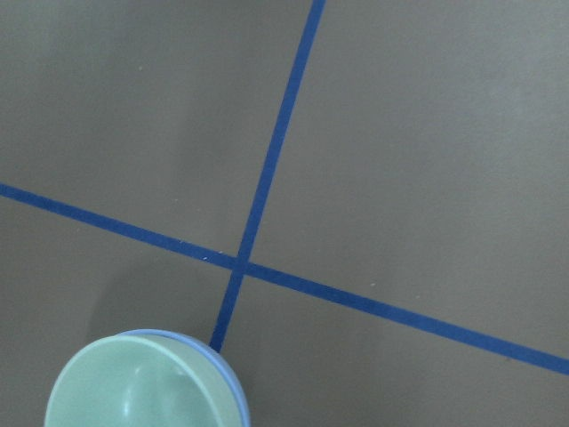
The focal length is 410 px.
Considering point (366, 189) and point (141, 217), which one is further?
point (141, 217)

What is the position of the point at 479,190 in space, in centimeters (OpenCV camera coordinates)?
(13.8, -1.5, 29.1)

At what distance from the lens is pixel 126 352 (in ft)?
0.92

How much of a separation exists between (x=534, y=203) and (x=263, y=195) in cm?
19.3

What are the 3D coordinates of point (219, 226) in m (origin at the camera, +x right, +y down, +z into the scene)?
(-0.051, 0.011, 0.319)

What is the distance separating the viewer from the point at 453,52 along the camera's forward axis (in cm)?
30.4

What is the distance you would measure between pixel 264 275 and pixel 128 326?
116mm

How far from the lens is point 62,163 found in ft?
1.14

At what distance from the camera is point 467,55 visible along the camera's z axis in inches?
11.90

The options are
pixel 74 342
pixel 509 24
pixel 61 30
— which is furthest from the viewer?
pixel 61 30

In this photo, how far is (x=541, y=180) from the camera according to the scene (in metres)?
0.28

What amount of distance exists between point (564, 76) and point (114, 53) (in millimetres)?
352

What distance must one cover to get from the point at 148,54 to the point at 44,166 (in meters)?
0.13

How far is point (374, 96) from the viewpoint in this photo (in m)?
0.31

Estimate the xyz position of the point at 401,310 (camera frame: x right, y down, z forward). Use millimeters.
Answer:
(83, 70, 291)

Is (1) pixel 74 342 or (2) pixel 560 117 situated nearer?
(2) pixel 560 117

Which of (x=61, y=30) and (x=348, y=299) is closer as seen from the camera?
(x=348, y=299)

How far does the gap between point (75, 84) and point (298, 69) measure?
19.4 centimetres

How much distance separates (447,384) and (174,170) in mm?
256

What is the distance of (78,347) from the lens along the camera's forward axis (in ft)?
1.07

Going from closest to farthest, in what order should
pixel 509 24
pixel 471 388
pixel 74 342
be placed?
pixel 471 388, pixel 509 24, pixel 74 342

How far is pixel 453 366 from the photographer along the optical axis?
28.2 centimetres

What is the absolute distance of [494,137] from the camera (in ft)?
0.96
